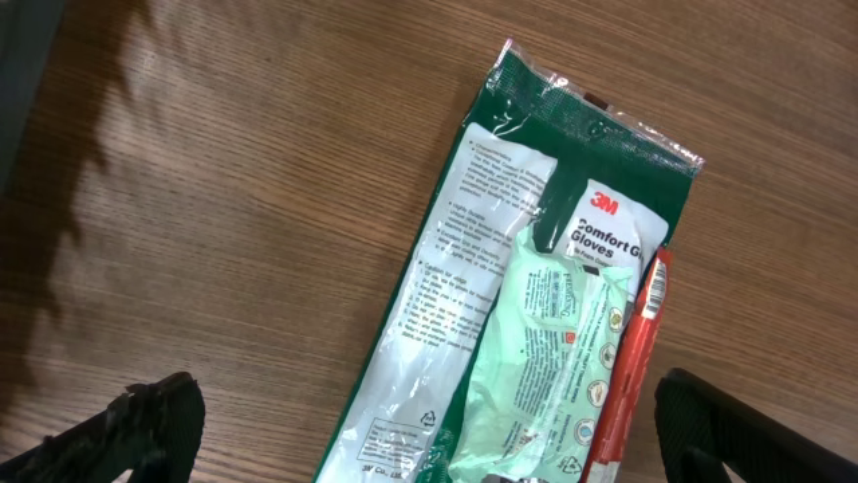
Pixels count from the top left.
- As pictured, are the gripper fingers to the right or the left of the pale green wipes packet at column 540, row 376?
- Left
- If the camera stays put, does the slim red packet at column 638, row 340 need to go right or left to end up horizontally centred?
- Left
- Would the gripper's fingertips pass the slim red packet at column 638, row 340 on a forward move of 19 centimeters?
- Yes
